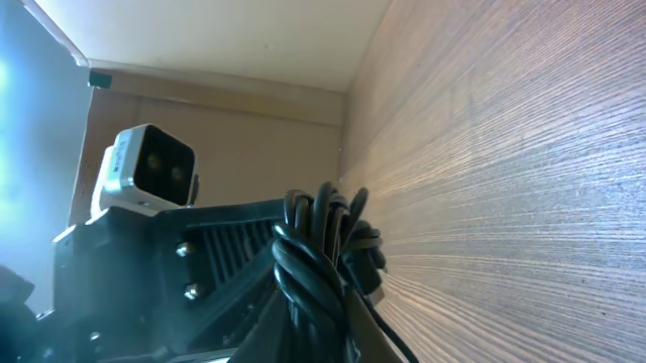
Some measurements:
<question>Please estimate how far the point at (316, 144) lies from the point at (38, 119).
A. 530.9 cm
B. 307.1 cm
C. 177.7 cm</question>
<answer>C.</answer>
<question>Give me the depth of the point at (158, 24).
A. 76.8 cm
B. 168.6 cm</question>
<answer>A.</answer>
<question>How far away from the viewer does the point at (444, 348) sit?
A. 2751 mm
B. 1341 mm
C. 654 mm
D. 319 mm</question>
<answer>D.</answer>
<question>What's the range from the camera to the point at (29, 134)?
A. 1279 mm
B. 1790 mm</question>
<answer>B.</answer>
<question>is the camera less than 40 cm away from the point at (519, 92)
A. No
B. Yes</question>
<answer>B.</answer>
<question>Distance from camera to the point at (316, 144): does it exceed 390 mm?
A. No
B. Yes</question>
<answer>B.</answer>
